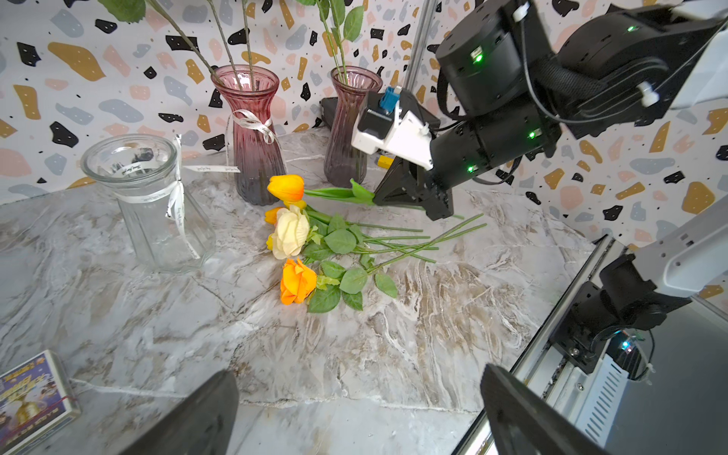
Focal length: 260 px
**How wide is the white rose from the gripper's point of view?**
5.0 cm

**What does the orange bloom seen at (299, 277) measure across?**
5.2 cm

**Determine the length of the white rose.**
8.3 cm

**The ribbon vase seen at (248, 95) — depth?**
36.7 cm

